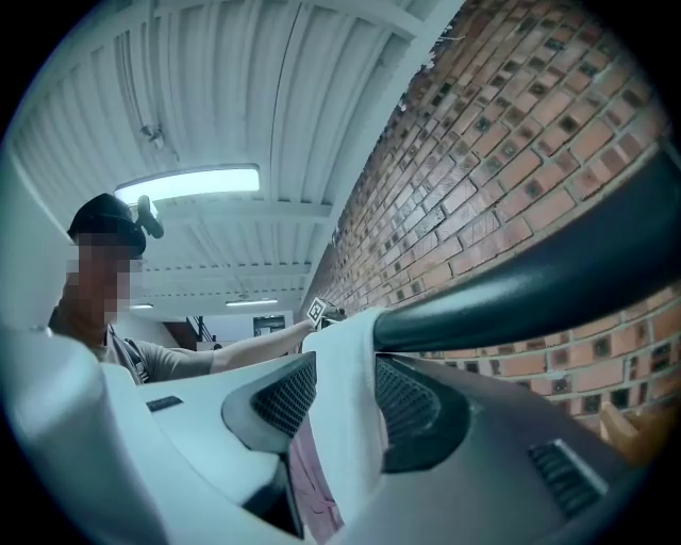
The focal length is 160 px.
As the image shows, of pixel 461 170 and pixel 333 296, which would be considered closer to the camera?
pixel 461 170

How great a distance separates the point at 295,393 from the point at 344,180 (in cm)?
136.8

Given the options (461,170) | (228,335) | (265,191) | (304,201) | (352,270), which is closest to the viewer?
(461,170)

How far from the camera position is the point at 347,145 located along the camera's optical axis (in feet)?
3.636

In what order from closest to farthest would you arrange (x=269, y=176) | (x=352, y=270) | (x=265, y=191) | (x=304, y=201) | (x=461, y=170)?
(x=461, y=170)
(x=352, y=270)
(x=269, y=176)
(x=265, y=191)
(x=304, y=201)

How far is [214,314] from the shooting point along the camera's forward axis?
11.780ft

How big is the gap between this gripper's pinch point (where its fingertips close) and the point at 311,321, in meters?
0.378

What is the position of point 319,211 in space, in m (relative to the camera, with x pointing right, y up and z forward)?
(-0.272, 0.696, 1.654)

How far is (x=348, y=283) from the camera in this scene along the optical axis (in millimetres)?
1197

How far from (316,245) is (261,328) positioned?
197.41 inches

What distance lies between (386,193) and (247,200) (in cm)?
142.2

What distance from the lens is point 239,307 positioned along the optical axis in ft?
12.387

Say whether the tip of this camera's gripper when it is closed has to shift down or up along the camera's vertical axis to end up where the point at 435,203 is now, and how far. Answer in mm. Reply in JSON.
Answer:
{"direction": "up", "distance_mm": 296}

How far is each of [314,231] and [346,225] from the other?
1.059 meters

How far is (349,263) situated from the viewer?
116.8 centimetres

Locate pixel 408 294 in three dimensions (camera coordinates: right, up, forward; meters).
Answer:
(0.257, -0.076, 0.628)

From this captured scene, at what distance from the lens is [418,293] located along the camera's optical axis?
576mm

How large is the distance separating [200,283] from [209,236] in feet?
5.967

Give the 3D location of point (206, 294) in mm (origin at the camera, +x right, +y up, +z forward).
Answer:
(-3444, -462, 3282)

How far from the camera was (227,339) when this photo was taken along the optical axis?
531.5 cm

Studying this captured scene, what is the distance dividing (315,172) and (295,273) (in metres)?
1.948

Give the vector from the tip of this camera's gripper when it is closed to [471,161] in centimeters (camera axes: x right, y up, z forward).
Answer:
(36.8, 38.0, 22.2)

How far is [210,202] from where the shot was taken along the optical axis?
1247 mm

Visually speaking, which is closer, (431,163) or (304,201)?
(431,163)

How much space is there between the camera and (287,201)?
155.7 cm

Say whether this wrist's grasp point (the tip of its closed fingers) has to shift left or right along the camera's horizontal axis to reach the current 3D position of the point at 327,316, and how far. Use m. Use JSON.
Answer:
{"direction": "left", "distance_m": 0.042}

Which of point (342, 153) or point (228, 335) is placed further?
point (228, 335)
